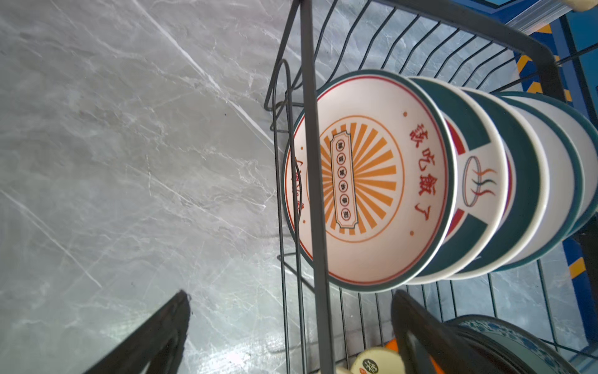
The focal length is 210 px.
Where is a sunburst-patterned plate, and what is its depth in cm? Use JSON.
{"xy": [389, 172], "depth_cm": 16.8}
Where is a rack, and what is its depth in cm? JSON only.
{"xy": [368, 331], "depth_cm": 27.9}
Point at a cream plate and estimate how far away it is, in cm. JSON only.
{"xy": [482, 181], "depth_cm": 14.6}
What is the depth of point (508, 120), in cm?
15.9
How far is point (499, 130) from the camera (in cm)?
16.0
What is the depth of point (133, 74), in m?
0.230
